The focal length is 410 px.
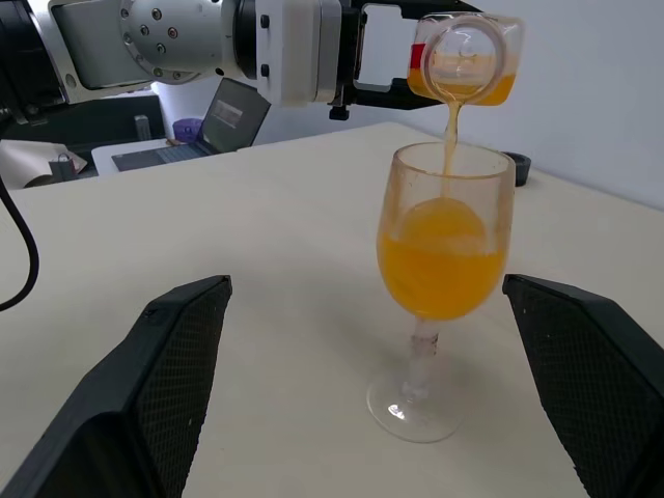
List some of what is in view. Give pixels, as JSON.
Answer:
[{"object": "glass", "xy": [440, 270]}, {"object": "orange drink", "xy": [451, 123]}]

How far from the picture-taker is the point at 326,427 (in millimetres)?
259

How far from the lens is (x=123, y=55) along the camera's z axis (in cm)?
23.7

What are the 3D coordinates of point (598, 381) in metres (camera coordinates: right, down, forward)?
(0.046, 0.022, 0.068)

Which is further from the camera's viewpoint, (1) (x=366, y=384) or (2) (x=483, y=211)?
(1) (x=366, y=384)

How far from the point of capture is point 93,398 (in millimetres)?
57

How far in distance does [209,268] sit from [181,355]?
0.350 m

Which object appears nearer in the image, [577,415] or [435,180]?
[577,415]

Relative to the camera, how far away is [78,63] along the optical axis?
0.769 ft

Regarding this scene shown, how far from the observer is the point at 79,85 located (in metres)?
0.239

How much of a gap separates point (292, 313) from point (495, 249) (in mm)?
197

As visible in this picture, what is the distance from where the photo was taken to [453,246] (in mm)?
193

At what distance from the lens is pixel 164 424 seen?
63 millimetres

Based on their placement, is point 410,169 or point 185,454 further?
point 410,169

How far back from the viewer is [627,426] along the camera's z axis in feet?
0.202

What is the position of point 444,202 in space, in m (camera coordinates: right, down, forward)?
(0.054, -0.022, 0.188)

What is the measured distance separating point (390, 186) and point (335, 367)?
155 mm

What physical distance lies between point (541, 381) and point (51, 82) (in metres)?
0.278
